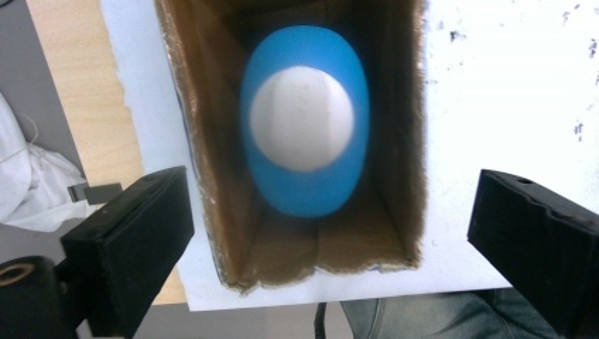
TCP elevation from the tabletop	18.3 centimetres
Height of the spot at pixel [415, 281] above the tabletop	0.0 centimetres
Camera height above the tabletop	29.1 centimetres
